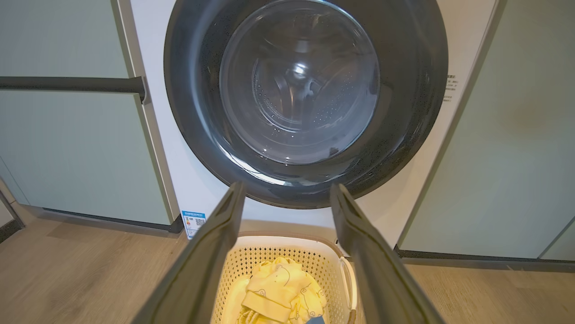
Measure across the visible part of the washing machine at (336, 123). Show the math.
Physical size ≈ 59.5 cm
Opposite edges: (157, 123), (450, 123)
Size in pixels = 450 − 157 = 293 px
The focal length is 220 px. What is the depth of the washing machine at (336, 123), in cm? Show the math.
Distance from the camera = focal length × physical size ÷ size in pixels = 220 × 59.5 ÷ 293 = 44.7 cm
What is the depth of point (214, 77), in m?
0.412
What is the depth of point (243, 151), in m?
0.479
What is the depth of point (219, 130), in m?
0.456
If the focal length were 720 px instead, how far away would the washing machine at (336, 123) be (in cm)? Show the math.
Distance from the camera = focal length × physical size ÷ size in pixels = 720 × 59.5 ÷ 293 = 146.2 cm
